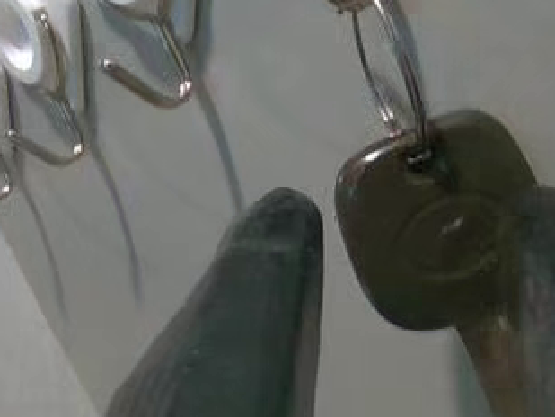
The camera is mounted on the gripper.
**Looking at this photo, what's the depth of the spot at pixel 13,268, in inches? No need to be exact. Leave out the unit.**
12

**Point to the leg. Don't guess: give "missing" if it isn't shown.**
missing

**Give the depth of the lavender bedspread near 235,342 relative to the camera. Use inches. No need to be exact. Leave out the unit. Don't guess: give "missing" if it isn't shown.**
missing

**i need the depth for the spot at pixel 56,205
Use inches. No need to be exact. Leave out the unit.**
10

